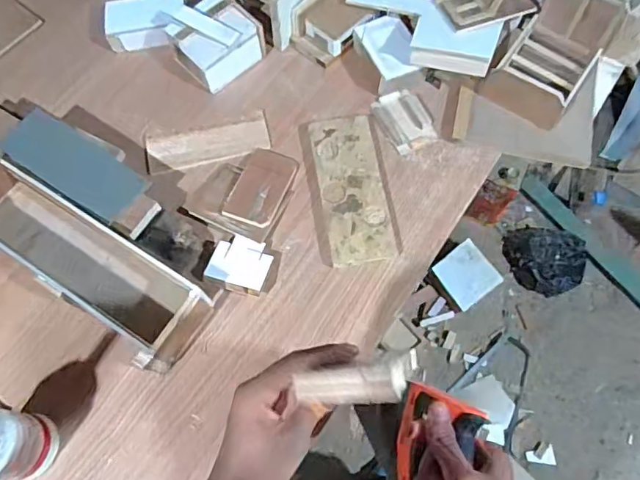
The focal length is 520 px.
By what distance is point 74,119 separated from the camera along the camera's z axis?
863mm

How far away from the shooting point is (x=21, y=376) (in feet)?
2.293

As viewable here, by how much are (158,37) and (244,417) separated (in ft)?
2.344

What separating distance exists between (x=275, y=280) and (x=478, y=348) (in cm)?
88.3

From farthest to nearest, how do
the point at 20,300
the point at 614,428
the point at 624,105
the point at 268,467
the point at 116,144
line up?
the point at 624,105, the point at 614,428, the point at 116,144, the point at 20,300, the point at 268,467

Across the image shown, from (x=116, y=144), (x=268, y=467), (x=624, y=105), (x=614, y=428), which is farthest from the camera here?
(x=624, y=105)

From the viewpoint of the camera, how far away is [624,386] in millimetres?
1409

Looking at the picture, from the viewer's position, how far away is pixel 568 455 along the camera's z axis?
133.3 centimetres

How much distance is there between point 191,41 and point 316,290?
445mm

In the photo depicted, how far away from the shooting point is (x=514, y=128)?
2.722ft

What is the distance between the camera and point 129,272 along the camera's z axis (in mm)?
739

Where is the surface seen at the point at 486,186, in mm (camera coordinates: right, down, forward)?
(446, -144, 1391)

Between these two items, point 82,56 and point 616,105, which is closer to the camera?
point 82,56

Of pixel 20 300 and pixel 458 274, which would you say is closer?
pixel 20 300

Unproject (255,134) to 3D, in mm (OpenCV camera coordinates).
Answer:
(-104, -169, 834)

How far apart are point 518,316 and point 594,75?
0.796 m

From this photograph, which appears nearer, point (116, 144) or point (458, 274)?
point (116, 144)

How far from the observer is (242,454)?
392 millimetres

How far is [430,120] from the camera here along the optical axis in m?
0.834

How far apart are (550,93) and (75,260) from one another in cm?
74.2

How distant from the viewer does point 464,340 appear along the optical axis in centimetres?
142.8

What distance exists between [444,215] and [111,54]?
0.634 metres

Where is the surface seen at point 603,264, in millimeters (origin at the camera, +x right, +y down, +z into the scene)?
(860, 75, 1578)
